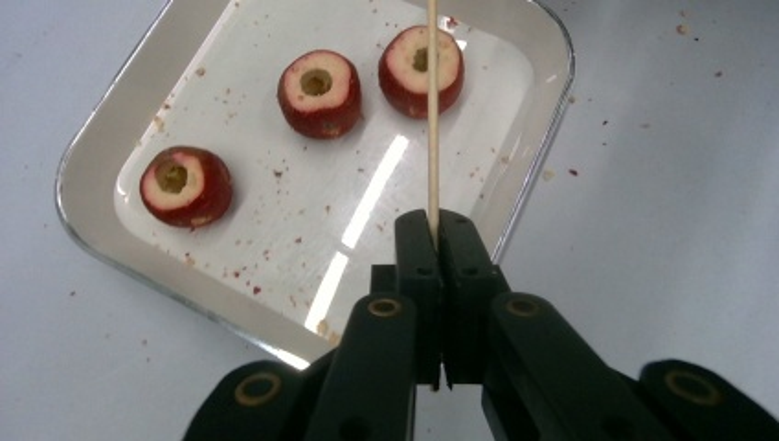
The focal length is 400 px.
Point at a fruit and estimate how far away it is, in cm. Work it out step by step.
Position in the image: (320, 96)
Opposite edges: (319, 50), (319, 138)
Span in pixels = 138 - 50 = 88 px
Real span ≈ 3.0 cm
Depth = focal length · real span / span in pixels = 400 · 3.0 / 88 = 13.6 cm
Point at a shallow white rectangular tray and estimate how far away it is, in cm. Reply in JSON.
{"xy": [269, 271], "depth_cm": 14.3}
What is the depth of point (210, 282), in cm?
14.2
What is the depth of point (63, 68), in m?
0.169
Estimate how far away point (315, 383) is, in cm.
6.1
